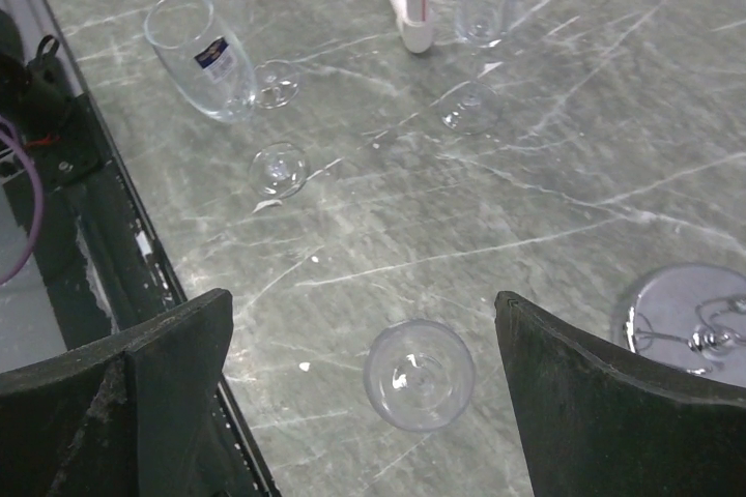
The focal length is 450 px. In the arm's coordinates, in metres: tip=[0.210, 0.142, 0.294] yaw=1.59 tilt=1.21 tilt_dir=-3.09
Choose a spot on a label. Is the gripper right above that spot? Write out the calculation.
Label: at (216, 59)
Where the gripper would land: (403, 369)
Gap right in the image ≈ -0.115 m
Gap up in the image ≈ 0.192 m
Image right, in the arm's axes = (cos(yaw), sin(yaw)) = (cos(1.59), sin(1.59)) = (-0.019, 1.000)
Image up, in the arm's axes = (-sin(yaw), cos(yaw)) = (-1.000, -0.019)
Move = gap right · image right + gap up · image up = -0.115 · (-0.019, 1.000) + 0.192 · (-1.000, -0.019) = (-0.190, -0.119) m
Goal = tip + move = (0.210, 0.142) + (-0.190, -0.119) = (0.020, 0.023) m
Distance to move = √((-0.190)² + (-0.119)²) = 0.224 m
Lined up (within 0.02 m)? 0.224 ≥ 0.02, so no
